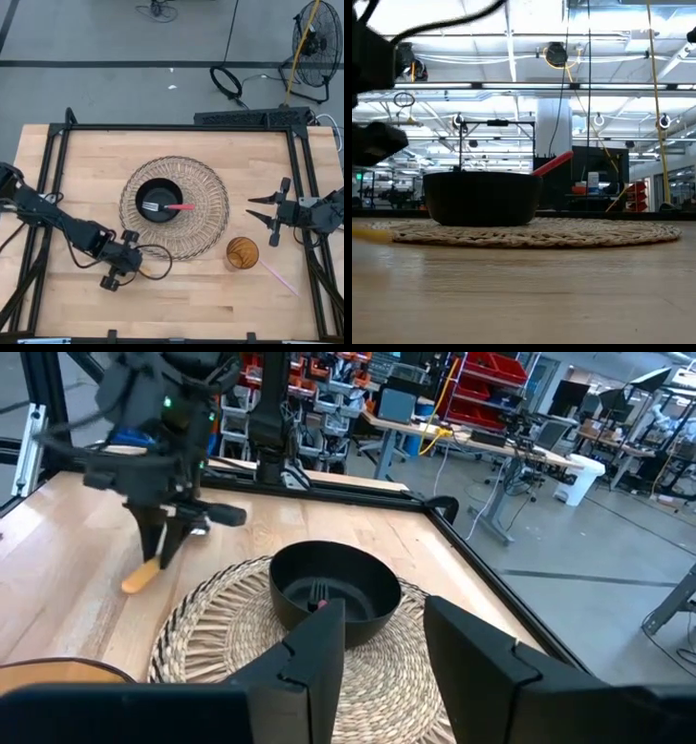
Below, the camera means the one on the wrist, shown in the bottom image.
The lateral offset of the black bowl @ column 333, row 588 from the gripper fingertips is 3.4 cm to the left.
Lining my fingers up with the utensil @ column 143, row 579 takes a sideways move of 25.9 cm to the left.
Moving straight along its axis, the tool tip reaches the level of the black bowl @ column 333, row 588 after 34.3 cm.
